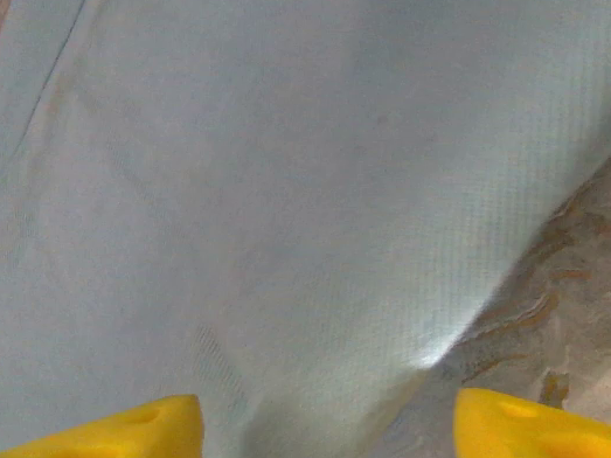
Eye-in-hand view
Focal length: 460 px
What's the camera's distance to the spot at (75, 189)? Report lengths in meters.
It's about 0.221 m away.
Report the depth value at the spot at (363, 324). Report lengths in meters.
I'd estimate 0.135 m.
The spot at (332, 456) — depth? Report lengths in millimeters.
Roughly 140 mm.
